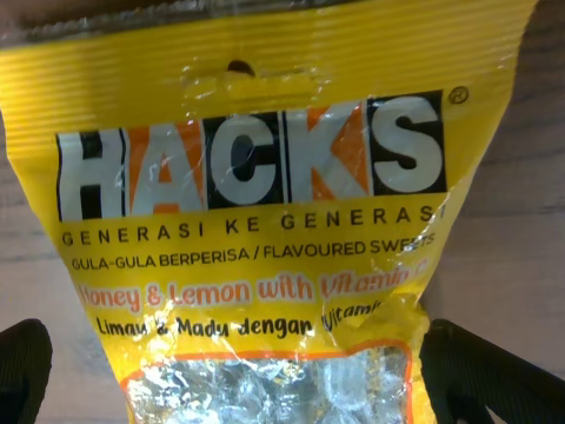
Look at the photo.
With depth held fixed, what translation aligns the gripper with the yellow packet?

Right by 0.4 centimetres, then up by 5.0 centimetres.

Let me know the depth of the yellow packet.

Around 8.6 centimetres.

